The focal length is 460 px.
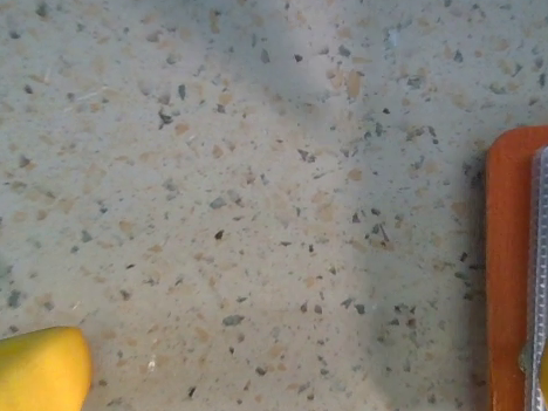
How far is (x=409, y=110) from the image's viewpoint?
9.9cm

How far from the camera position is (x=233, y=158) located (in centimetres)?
10.0

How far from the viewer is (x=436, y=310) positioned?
10.7 centimetres

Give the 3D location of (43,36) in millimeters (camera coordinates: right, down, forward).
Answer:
(-47, -35, 95)

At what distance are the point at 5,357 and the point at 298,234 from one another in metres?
0.06

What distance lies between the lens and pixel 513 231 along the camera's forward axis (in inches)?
3.81

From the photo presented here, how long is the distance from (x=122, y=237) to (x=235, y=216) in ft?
0.08

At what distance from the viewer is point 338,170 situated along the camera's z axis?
0.10 metres

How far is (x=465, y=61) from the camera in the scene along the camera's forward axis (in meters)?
0.10

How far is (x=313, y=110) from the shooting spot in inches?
3.89

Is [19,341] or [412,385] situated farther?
[412,385]

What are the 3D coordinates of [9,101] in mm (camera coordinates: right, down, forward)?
(-55, -22, 97)

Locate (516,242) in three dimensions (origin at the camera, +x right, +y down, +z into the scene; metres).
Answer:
(0.054, 0.008, 0.097)

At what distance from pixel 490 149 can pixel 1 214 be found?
0.11 metres

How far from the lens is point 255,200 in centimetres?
10.2

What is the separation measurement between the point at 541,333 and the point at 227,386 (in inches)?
2.83

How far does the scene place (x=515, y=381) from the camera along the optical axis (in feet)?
0.34

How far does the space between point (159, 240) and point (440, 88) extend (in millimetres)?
71

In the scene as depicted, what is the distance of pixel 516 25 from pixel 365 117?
0.04 meters
